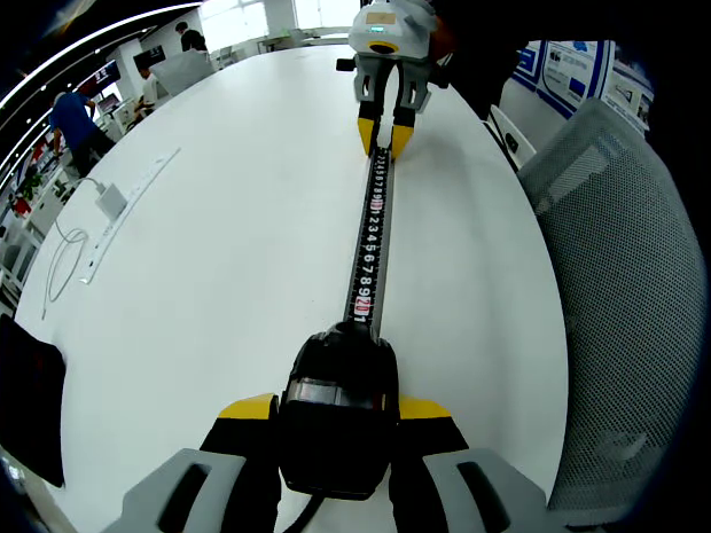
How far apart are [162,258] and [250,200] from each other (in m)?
0.12

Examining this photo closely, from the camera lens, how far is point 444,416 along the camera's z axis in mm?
80

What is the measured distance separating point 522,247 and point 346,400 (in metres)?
0.24

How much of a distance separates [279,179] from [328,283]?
15.3 centimetres

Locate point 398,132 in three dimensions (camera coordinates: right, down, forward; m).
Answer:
(0.050, -0.153, 0.244)

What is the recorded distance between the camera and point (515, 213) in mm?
240

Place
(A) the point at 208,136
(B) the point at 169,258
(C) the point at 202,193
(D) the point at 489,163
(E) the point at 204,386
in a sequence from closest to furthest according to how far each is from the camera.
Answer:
(E) the point at 204,386
(B) the point at 169,258
(C) the point at 202,193
(D) the point at 489,163
(A) the point at 208,136

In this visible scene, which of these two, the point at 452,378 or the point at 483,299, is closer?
the point at 452,378

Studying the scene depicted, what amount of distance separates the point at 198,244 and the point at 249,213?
0.209ft

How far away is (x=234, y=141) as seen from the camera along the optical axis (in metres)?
0.33

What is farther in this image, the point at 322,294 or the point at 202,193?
the point at 202,193

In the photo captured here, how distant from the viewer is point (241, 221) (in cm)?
23.0

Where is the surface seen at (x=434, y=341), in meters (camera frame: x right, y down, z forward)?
(0.058, 0.054, 0.168)

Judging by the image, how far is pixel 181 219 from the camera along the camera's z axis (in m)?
0.24

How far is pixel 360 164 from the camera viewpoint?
0.28 m

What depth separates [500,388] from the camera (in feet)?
0.48

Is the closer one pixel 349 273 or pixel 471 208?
pixel 349 273

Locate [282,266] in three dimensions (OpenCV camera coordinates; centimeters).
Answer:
(-6.2, 0.0, 20.1)

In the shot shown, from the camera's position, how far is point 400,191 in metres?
0.25

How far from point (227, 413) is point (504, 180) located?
1.208 feet

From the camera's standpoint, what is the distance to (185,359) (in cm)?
15.5

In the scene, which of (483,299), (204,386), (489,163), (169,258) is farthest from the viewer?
(489,163)

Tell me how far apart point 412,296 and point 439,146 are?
244 mm
